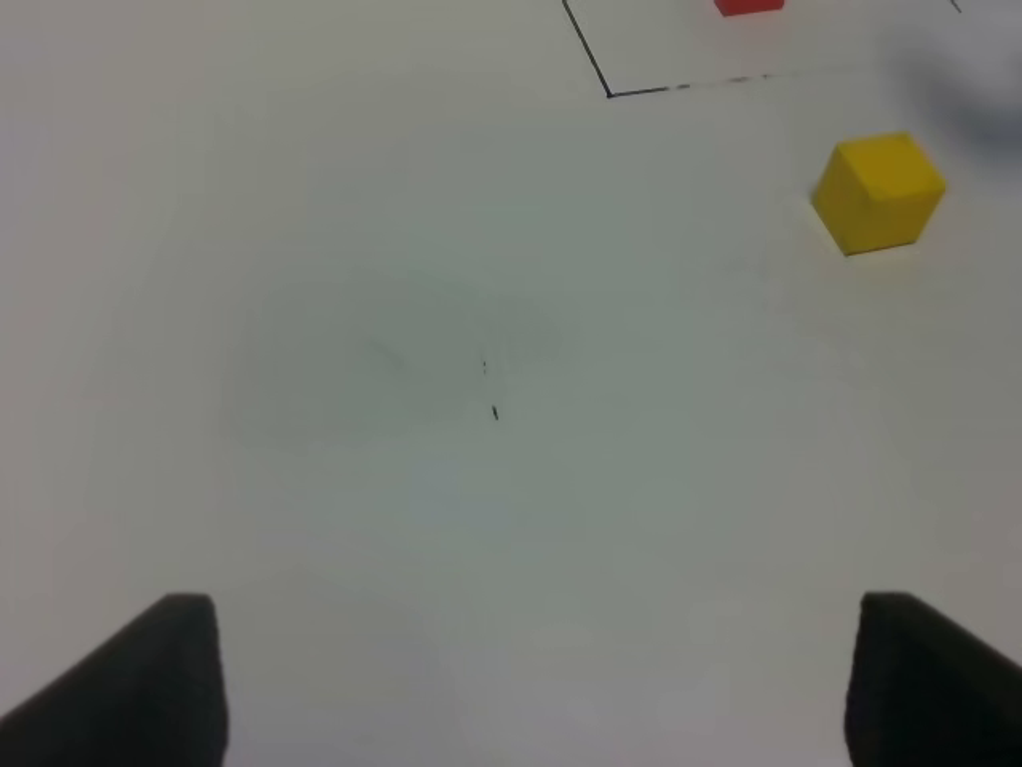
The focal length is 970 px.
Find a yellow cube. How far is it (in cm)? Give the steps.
Location: (879, 192)
Edge pixels: (813, 204), (942, 180)
Size in pixels = sqrt((942 - 813)**2 + (204 - 180)**2) = 131 px
True size ~ 6.0 cm
Depth = focal length * true size / size in pixels = 970 * 6.0 / 131 = 44.4 cm
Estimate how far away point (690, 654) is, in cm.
35.4
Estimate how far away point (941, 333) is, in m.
0.45
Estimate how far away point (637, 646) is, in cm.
35.4
